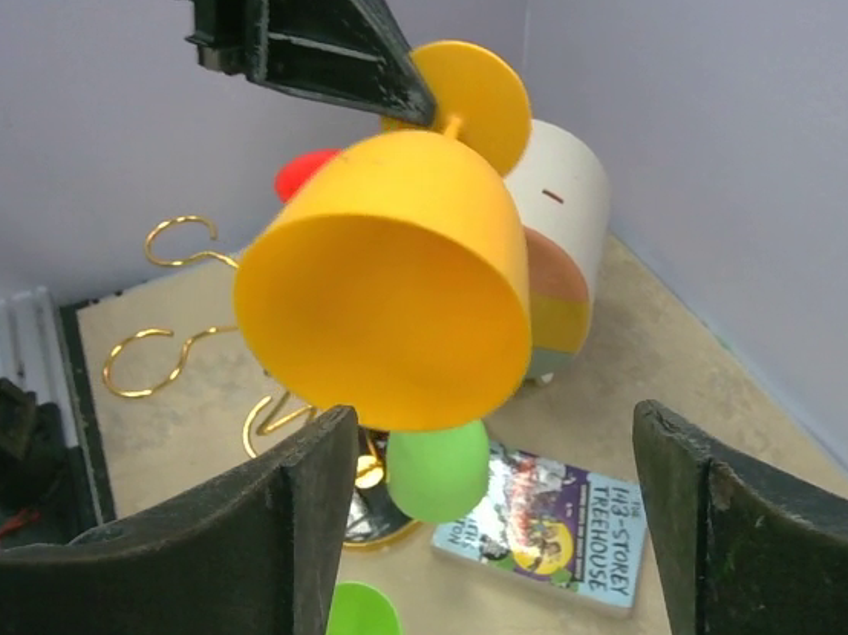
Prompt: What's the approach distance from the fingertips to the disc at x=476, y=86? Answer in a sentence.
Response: Depth-wise, along the approach, the disc at x=476, y=86 lies in front of the fingers by 19.1 centimeters.

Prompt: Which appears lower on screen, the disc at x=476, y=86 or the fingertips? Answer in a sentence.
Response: In the picture, the fingertips appear lower than the disc at x=476, y=86.

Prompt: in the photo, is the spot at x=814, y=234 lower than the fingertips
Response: No.

